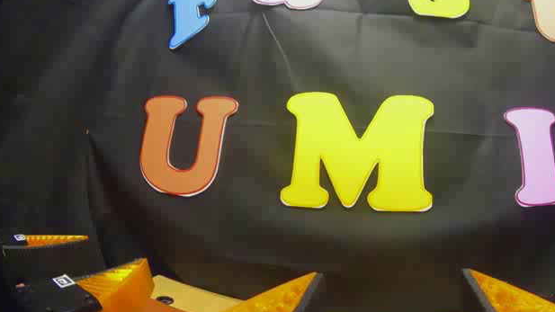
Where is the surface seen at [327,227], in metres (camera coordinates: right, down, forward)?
(0.111, 0.193, 0.663)

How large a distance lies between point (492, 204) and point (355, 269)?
1.275ft

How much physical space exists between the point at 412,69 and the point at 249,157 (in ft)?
1.627

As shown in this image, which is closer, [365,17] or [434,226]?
[434,226]

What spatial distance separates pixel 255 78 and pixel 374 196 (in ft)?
1.531

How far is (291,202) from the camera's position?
701 mm

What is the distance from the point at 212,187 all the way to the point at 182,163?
0.406 ft

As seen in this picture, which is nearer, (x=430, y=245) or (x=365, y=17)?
(x=430, y=245)

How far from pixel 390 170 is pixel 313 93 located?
29.7cm

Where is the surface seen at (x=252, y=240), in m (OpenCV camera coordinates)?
(-0.077, 0.239, 0.718)

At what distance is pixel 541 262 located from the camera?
0.491 m

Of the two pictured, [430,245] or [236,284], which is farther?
[236,284]

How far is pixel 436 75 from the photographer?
645 millimetres

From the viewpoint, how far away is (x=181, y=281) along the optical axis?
2.708 feet

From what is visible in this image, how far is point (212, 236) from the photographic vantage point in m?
0.748

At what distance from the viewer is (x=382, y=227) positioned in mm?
625

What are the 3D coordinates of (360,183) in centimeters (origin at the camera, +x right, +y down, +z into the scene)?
(19.2, 7.5, 65.7)

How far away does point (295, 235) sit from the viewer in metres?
0.685

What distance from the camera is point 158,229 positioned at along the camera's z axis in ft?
2.634

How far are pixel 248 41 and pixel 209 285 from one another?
31.28 inches

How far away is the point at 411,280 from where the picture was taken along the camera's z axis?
0.606 meters
